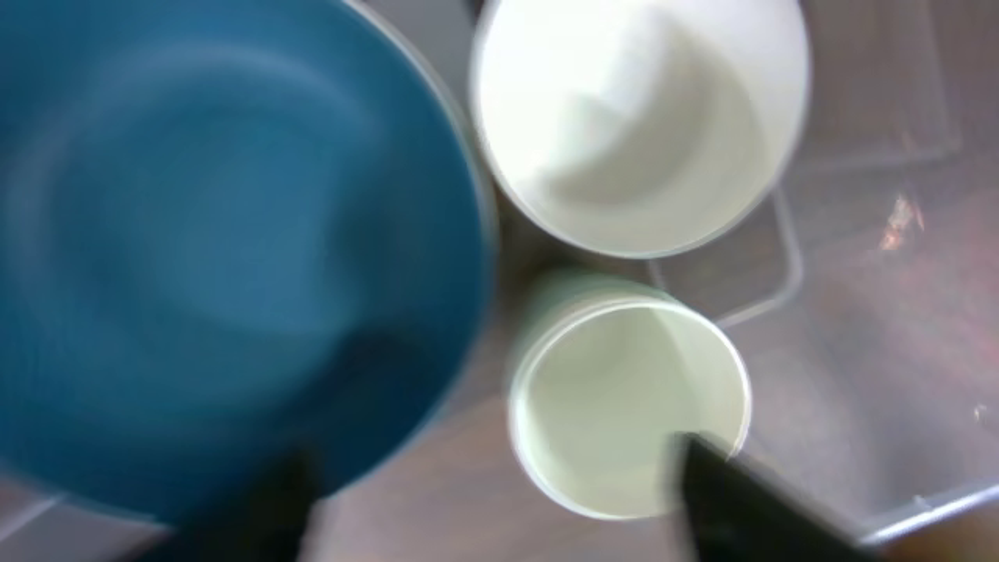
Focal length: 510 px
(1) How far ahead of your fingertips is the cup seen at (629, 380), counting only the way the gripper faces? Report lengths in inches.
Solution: 5.0 inches.
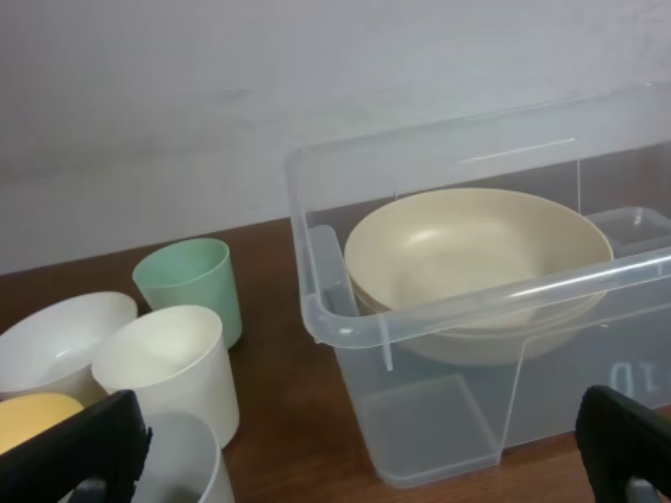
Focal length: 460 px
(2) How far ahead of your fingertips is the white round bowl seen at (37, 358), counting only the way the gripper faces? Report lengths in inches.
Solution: 9.6 inches.
